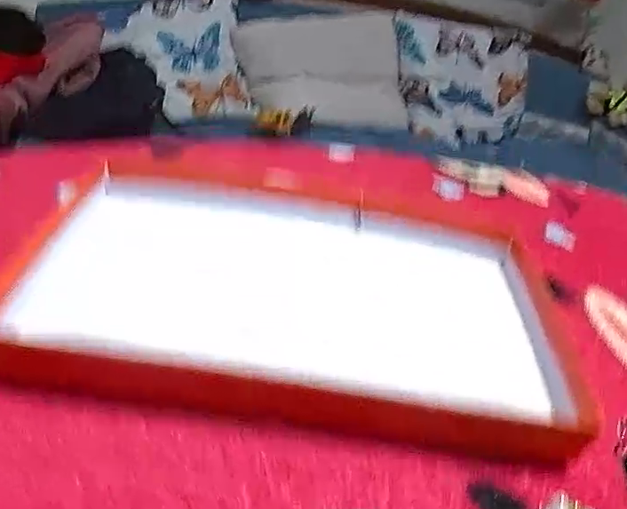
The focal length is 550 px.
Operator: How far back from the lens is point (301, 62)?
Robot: 191.2 cm.
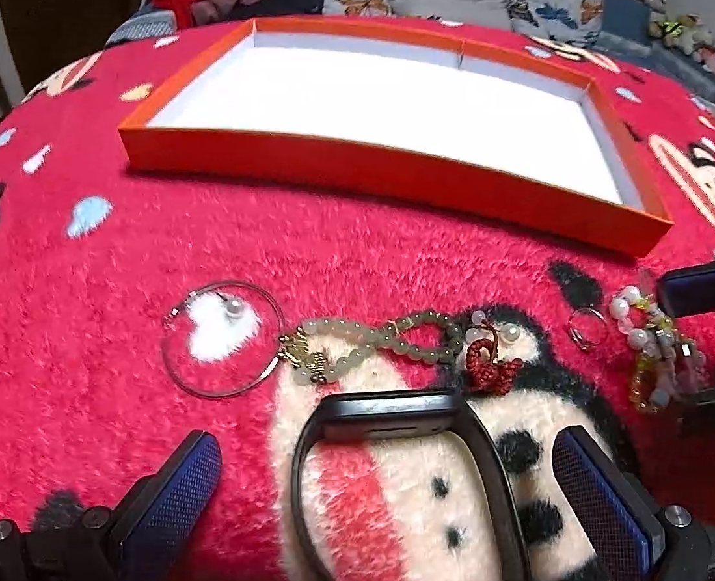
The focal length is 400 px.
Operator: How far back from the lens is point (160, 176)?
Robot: 22.8 cm.
